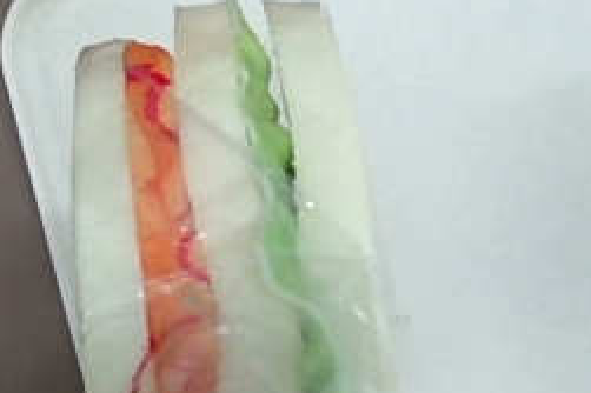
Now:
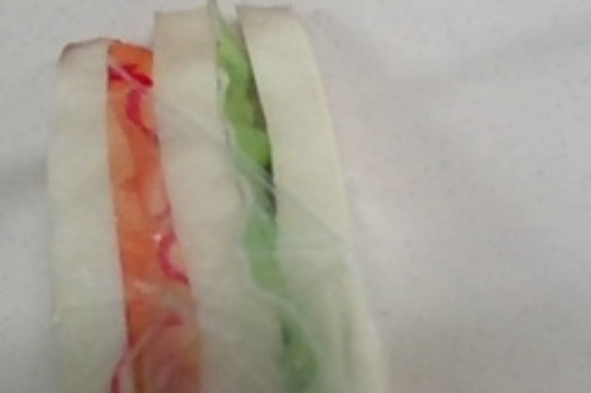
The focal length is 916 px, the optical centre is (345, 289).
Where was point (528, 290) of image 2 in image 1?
[439, 254]
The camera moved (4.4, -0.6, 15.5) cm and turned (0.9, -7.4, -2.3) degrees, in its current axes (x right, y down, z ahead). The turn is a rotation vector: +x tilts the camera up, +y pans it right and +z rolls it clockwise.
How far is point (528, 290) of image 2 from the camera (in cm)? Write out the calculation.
In image 1: (439, 254)
Lens distortion: small
Corrected for the turn = (439, 254) rotated by (-0.9, 7.4, 2.3) degrees = (562, 274)
Disparity in x = 562 - 528 = 34 px
Pixels from centre = 562 - 345 = 217 px
Depth = (focal length * move right - pixels from centre * move ahead) / disparity = (916 * 4.4 - 217 * 15.5) / 34 = (4030.4 - 3363.5) / 34 = 666.9 / 34 = 19.6 cm
